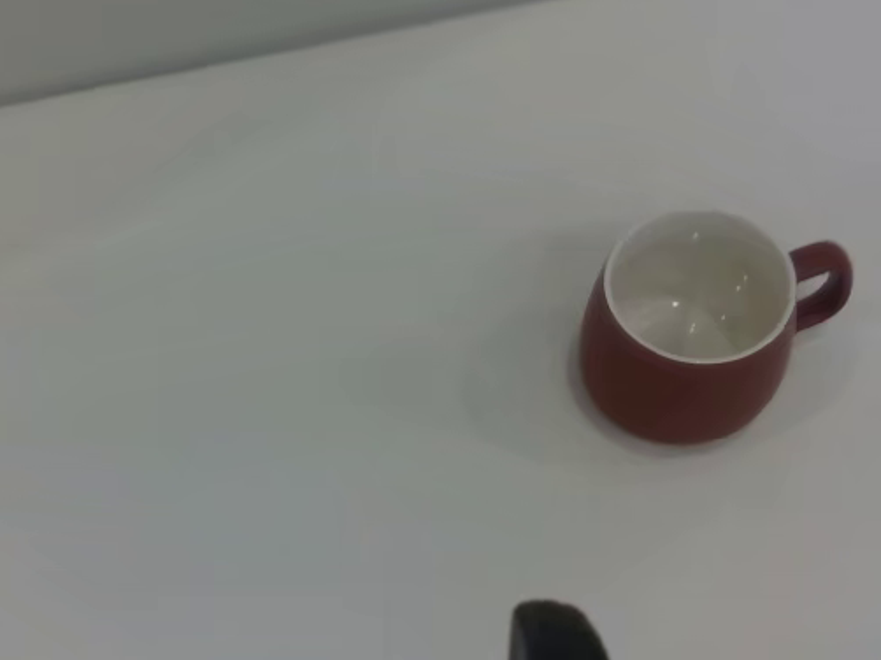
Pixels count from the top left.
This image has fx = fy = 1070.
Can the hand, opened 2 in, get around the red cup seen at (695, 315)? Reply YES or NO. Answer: NO
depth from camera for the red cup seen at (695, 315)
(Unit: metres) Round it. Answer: Approximately 0.54 m.
